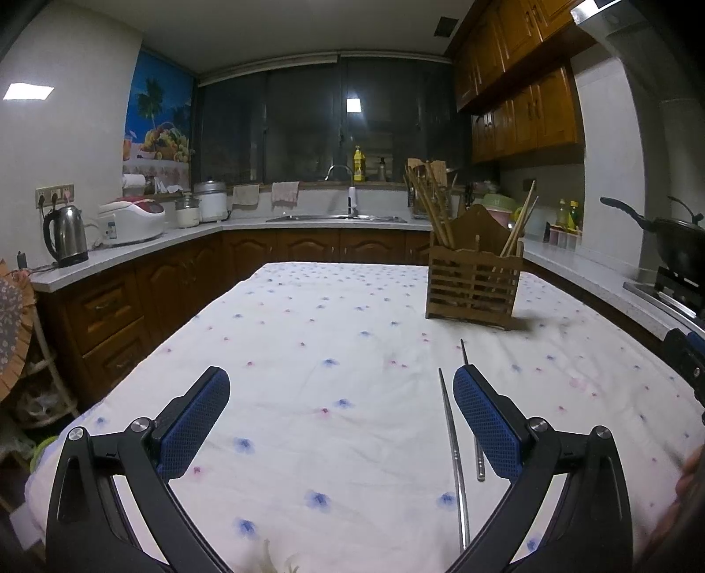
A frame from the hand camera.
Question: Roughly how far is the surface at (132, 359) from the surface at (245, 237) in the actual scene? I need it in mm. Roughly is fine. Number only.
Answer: 929

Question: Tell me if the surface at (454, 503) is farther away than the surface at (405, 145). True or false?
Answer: false

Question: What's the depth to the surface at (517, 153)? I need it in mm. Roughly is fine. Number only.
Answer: 1123

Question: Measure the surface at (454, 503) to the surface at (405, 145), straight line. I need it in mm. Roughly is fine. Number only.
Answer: 2188

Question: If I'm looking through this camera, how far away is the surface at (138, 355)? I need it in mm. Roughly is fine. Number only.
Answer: 839

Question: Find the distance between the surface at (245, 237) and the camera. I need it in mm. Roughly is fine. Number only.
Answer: 1489

